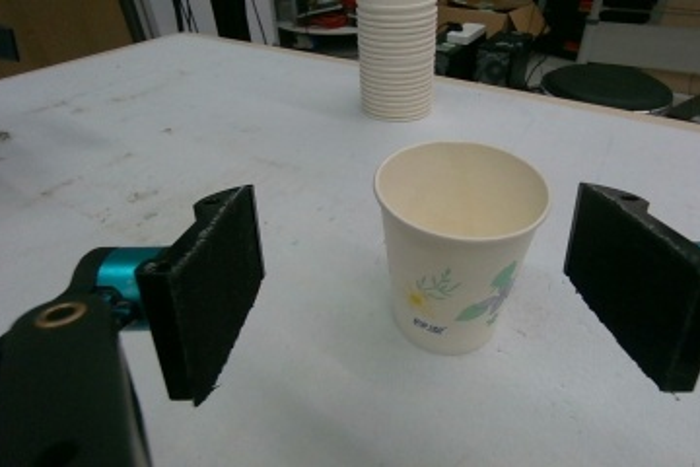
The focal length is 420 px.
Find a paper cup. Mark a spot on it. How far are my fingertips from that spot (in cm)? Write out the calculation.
Where the fingertips would meet: pixel (414, 257), depth ≈ 11.2 cm
Paper cup: pixel (459, 255), depth ≈ 15.3 cm
Ahead = object depth − fingertip depth = 15.3 − 11.2 = 4.1 cm
Right of the fingertips ≈ 2.0 cm
Down from the fingertips ≈ 0.2 cm
Distance = √(ahead² + right² + down²) = √(4.1² + 2.0² + 0.2²) = 4.6 cm
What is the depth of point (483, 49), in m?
1.657
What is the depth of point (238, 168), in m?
0.341
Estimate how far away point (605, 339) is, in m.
0.207
